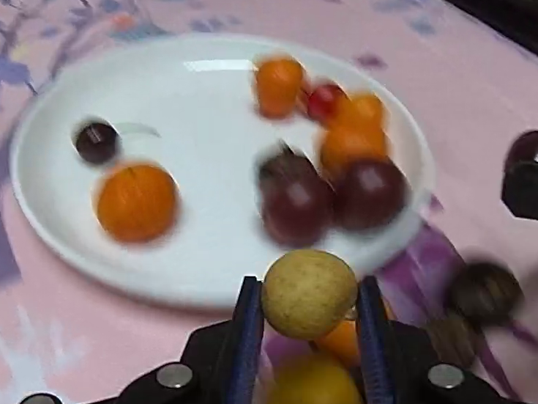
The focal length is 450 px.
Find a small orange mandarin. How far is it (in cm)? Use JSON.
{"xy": [137, 202], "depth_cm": 20.7}
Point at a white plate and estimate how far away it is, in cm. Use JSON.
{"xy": [189, 86], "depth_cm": 33.5}
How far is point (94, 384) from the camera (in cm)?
16.9
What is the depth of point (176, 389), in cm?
7.4
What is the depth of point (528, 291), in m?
0.240
